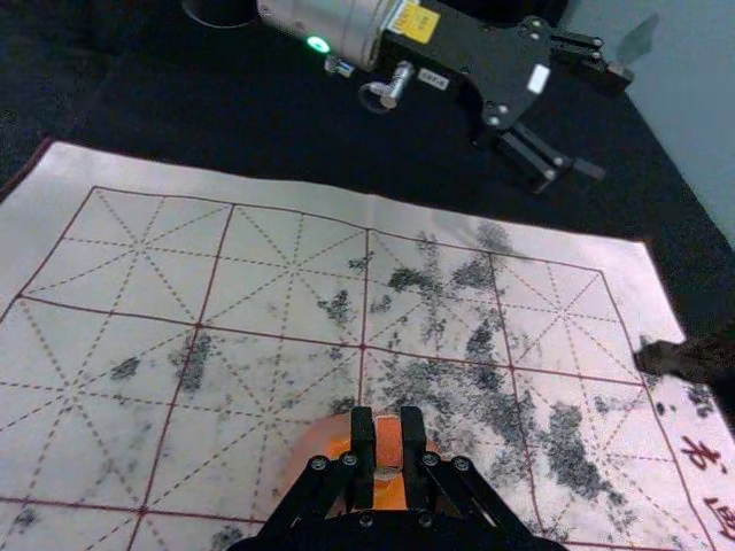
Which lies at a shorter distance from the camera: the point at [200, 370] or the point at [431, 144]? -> point at [200, 370]
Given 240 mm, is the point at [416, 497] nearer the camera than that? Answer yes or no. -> yes
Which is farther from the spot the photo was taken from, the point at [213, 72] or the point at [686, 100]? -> point at [686, 100]
